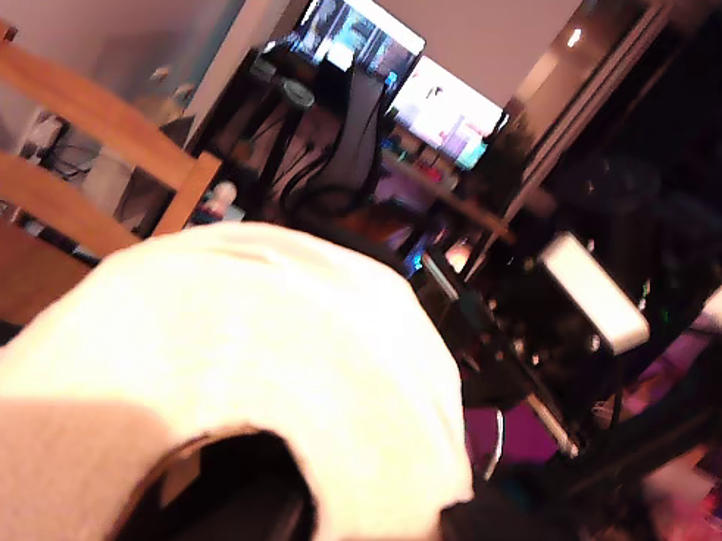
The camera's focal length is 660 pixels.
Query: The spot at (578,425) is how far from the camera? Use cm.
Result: Maybe 43.8 centimeters.
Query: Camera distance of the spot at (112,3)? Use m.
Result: The spot at (112,3) sits about 1.393 meters away.
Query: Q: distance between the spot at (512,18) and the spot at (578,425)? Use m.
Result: Straight line: 3.052 meters.
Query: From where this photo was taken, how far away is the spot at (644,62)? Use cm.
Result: It's 330.7 centimeters away.
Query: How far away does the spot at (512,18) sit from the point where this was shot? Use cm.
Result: About 315.8 centimeters.
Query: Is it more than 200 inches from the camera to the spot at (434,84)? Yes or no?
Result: No.
